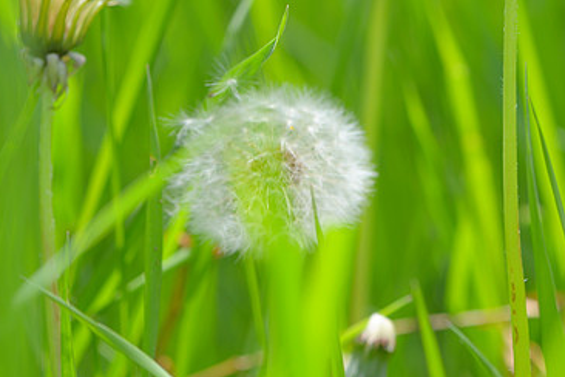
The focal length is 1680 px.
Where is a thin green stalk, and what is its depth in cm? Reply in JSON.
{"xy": [516, 220], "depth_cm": 34.9}
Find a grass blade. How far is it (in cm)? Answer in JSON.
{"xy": [550, 312], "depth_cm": 36.8}
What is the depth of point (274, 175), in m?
0.391
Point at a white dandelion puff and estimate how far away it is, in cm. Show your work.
Pixel: (270, 169)
Endpoints: (167, 189), (368, 150)
Apparent size = sqrt((368 - 167)^2 + (189 - 150)^2) = 205 px
Actual size: about 4.9 cm
Depth = focal length * actual size / apparent size = 1680 * 4.9 / 205 = 40.2 cm
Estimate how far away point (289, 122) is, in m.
0.399
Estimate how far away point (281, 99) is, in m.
0.401
